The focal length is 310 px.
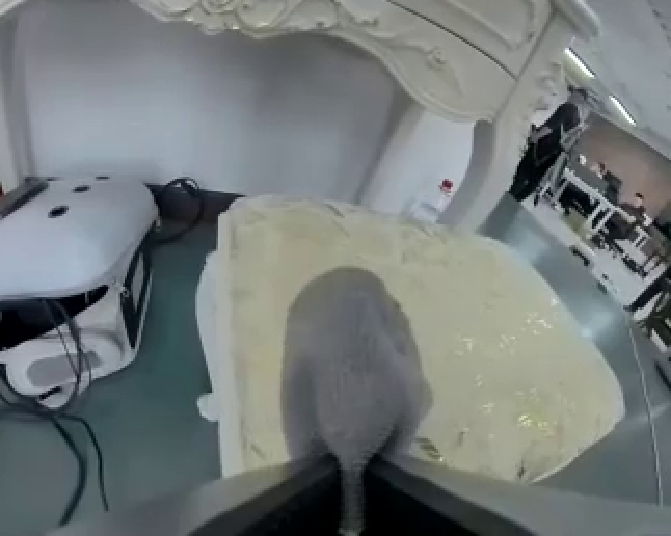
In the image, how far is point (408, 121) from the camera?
2.433 ft

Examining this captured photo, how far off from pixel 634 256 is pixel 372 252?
21.547ft

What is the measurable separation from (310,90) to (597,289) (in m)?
2.316

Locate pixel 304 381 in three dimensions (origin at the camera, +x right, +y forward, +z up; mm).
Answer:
(-12, 111, -42)

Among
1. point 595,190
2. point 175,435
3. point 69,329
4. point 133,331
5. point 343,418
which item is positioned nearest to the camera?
point 343,418

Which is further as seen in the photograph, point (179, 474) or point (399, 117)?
point (399, 117)

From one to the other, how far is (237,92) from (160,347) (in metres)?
0.583

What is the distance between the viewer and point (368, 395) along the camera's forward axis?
104 millimetres

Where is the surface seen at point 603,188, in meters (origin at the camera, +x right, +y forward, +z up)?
(4.470, 4.282, 1.487)

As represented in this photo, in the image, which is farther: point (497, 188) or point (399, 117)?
point (399, 117)

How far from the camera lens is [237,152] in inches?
30.47

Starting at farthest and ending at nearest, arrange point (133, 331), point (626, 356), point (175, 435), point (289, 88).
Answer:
point (626, 356)
point (289, 88)
point (133, 331)
point (175, 435)

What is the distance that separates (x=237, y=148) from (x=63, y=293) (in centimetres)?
53.9

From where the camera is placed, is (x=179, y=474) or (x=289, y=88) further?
(x=289, y=88)

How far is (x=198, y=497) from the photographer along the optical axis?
6.9cm

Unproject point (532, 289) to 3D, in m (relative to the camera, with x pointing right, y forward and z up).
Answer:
(0.200, 0.285, -0.018)

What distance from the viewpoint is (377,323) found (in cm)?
12.1

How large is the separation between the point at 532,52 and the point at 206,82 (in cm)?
64.2

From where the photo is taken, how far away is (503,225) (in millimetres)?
2060

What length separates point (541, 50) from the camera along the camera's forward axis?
37.0 cm

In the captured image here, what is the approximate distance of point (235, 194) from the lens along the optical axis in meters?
0.843

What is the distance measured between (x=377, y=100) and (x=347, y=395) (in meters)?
0.827

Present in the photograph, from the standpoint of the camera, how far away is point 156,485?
1.202 ft
